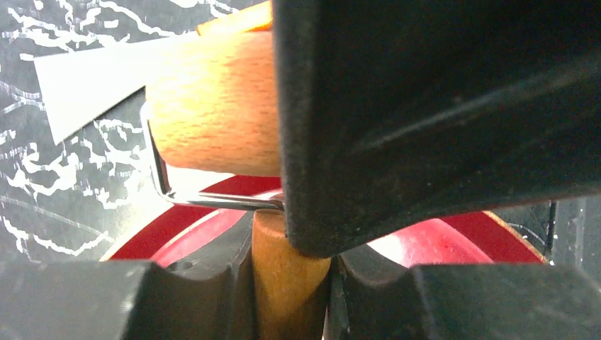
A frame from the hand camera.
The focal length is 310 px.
- the spot at x=565, y=213 depth value: 22 cm.
- range to the spot at x=352, y=221: 6 cm.
- distance camera to the spot at x=178, y=15: 27 cm.
- camera range to the spot at x=76, y=257: 18 cm.
